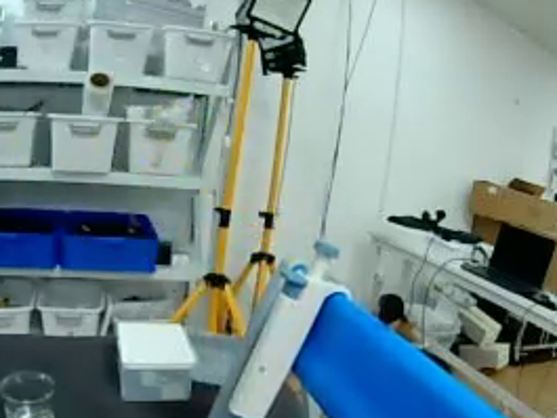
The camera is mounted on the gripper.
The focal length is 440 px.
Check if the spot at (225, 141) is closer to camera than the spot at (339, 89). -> yes
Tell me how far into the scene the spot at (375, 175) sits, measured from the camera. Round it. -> Around 289 cm.
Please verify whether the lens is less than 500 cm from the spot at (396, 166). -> yes
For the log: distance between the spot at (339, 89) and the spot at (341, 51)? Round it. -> Straight line: 25 cm.
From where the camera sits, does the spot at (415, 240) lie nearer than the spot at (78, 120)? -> no
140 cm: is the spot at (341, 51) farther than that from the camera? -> yes
